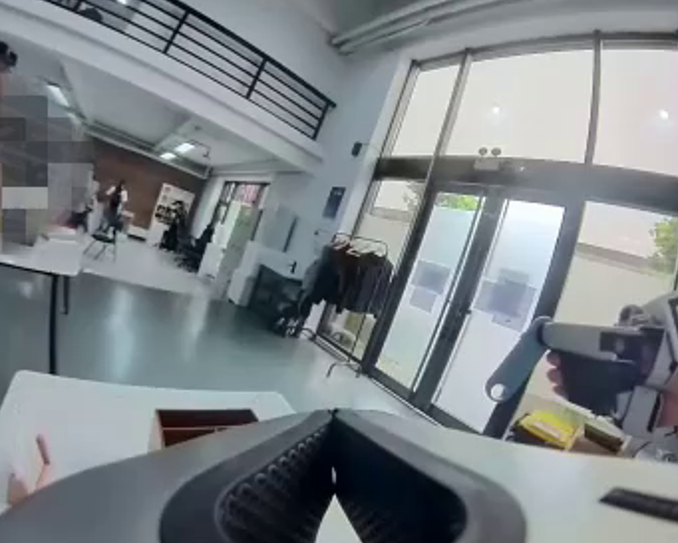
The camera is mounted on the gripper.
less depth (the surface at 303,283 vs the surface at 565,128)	The surface at 565,128
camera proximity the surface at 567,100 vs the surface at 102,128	The surface at 567,100
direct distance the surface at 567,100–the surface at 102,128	8.39 metres
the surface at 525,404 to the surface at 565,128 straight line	2.66 metres
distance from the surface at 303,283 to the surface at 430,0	4.01 metres
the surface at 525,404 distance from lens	2.28 metres
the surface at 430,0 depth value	2.96 metres
